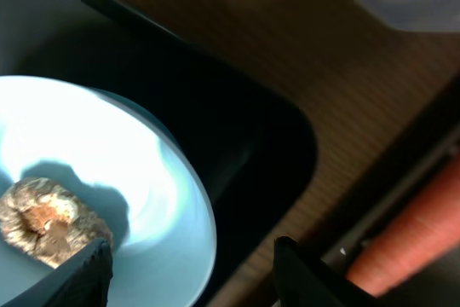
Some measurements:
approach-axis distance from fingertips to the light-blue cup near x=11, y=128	4.7 centimetres
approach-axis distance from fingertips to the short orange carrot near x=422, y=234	3.0 centimetres
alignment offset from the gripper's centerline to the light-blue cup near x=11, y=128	8.2 centimetres to the left, 2.8 centimetres up
